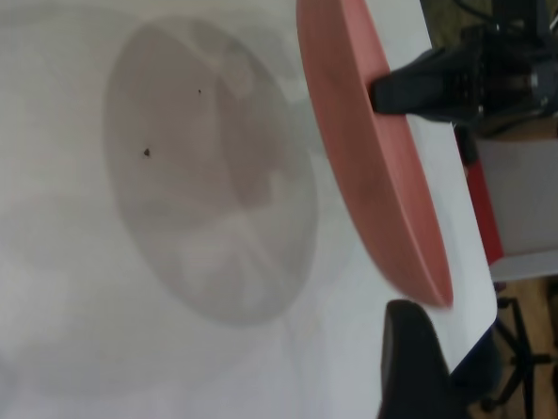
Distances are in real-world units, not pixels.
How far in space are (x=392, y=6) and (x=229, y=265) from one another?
422mm

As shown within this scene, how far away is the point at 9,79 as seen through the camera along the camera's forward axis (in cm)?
27.0

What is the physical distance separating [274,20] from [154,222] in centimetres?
21.0

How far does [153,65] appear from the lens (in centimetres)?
34.0

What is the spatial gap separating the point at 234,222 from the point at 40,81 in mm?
140

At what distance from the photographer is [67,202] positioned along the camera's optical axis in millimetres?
280

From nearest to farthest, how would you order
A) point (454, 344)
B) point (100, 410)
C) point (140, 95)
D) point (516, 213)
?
point (100, 410) → point (140, 95) → point (454, 344) → point (516, 213)

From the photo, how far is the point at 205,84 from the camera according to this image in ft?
1.22

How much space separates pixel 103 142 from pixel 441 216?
44.6 cm

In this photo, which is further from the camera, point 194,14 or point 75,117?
point 194,14

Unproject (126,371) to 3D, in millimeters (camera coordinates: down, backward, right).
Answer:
(80, -286, -75)

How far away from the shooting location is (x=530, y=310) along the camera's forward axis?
3.15m

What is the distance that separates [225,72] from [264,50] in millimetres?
54

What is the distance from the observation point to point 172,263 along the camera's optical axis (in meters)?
0.32

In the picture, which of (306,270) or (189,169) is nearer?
(189,169)

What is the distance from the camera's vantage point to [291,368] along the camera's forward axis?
38.2 cm

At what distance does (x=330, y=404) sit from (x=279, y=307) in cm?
8.4

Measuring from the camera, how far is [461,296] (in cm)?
64.1

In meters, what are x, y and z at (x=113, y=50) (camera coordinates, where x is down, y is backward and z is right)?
(-0.087, -0.320, -0.091)

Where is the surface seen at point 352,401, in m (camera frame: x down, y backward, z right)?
(0.143, -0.429, 0.054)

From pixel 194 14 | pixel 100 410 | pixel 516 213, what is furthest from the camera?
pixel 516 213

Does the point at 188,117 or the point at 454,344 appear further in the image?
the point at 454,344

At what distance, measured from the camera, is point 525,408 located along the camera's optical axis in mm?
2762
